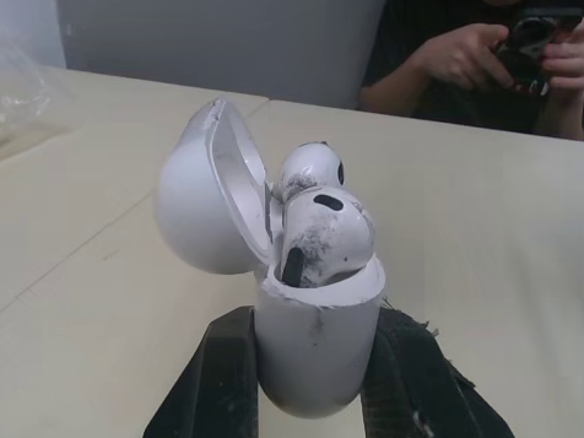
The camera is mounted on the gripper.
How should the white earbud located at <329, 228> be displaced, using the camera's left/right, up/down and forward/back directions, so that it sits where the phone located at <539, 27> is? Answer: Right: 28.4 cm, up: 26.4 cm, forward: 44.8 cm
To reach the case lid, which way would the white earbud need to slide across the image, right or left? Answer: Left
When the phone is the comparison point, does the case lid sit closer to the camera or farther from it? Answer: Closer
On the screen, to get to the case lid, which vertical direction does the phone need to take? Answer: Down
